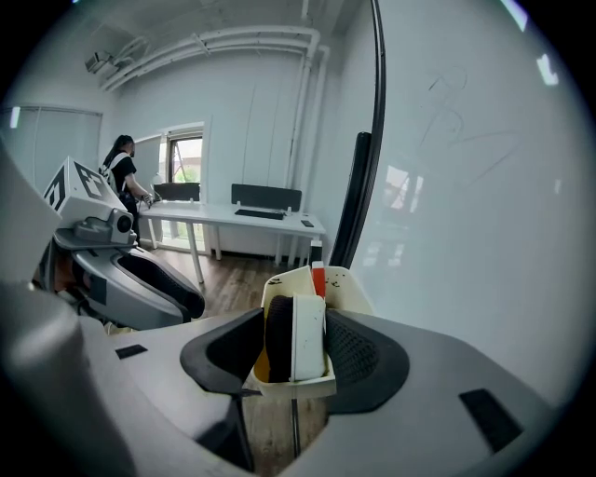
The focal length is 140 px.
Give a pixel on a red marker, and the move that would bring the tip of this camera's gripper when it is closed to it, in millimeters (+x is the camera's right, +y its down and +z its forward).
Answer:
(318, 279), offset (29, -15, 26)

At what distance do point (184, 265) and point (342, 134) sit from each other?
93.63 inches

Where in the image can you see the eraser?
(307,340)

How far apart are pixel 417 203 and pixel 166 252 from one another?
2659 millimetres

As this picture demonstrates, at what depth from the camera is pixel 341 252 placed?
7.14 inches

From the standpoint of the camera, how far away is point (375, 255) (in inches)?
4.74

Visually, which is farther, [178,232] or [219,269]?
[178,232]

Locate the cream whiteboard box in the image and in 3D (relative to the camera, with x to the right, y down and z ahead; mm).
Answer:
(290, 280), at (-6, 42, 140)

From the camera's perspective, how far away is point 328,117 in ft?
4.267

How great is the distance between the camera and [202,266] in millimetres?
1603

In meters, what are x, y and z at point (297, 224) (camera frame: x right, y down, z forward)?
(0.011, -0.132, 1.202)

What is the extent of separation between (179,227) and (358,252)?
2.782 meters

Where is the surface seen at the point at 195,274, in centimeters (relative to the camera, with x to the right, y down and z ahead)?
(-121.9, 41.1, 145.6)

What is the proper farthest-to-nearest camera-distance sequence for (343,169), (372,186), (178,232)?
(178,232), (343,169), (372,186)

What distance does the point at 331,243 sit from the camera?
1277 mm

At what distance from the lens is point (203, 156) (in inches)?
54.02

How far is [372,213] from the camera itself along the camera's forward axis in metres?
0.130

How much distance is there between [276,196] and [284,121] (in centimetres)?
88.6

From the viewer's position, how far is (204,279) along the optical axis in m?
1.430

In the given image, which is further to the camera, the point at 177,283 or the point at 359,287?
the point at 359,287
